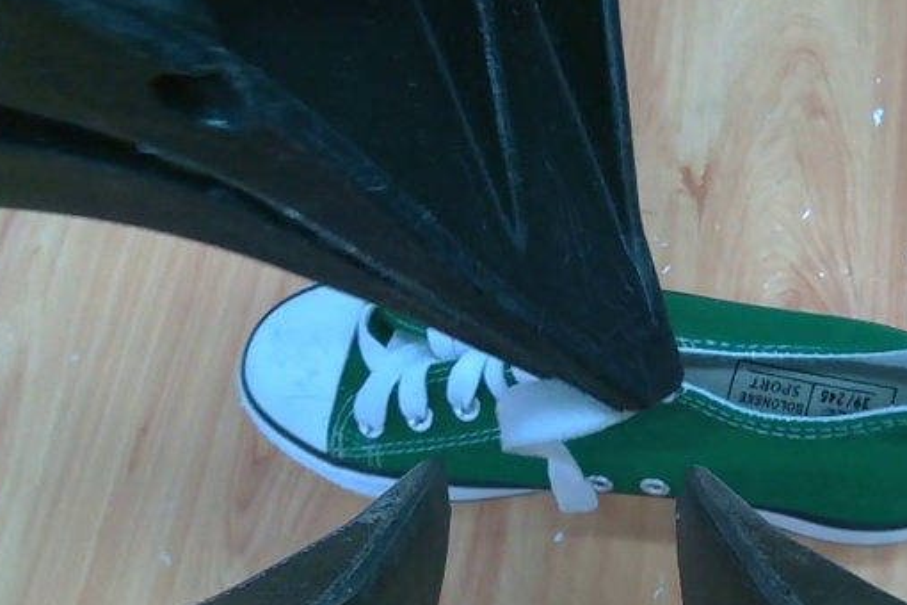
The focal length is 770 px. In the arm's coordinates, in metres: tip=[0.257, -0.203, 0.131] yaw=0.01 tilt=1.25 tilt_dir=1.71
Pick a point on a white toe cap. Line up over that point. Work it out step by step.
White toe cap: at (303, 338)
Going straight down, the gripper lands at: (563, 480)
Offset right in the image: about -0.128 m
Offset up in the image: about 0.076 m
Image right, in the arm's axes = (cos(yaw), sin(yaw)) = (cos(0.01), sin(0.01)) = (1.000, 0.010)
Image up, in the arm's axes = (-sin(yaw), cos(yaw)) = (-0.010, 1.000)
Move = offset right * image right + offset up * image up = -0.128 * (1.000, 0.010) + 0.076 * (-0.010, 1.000) = (-0.129, 0.075) m
New position = tip + move = (0.257, -0.203) + (-0.129, 0.075) = (0.128, -0.128) m
Length of the move = sqrt((-0.129)^2 + 0.075^2) = 0.149 m
Lined up before the move (within 0.02 m)? 0.149 >= 0.02, so no
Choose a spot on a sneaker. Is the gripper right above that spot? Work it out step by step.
Sneaker: at (836, 413)
Going straight down, the gripper lands at: (563, 480)
Offset right in the image: about 0.051 m
Offset up in the image: about 0.027 m
Image right, in the arm's axes = (cos(yaw), sin(yaw)) = (cos(0.01), sin(0.01)) = (1.000, 0.010)
Image up, in the arm's axes = (-sin(yaw), cos(yaw)) = (-0.010, 1.000)
Move = offset right * image right + offset up * image up = 0.051 * (1.000, 0.010) + 0.027 * (-0.010, 1.000) = (0.051, 0.028) m
New position = tip + move = (0.257, -0.203) + (0.051, 0.028) = (0.308, -0.175) m
Length of the move = sqrt(0.051^2 + 0.028^2) = 0.058 m
Lined up (within 0.02 m)? 0.058 >= 0.02, so no
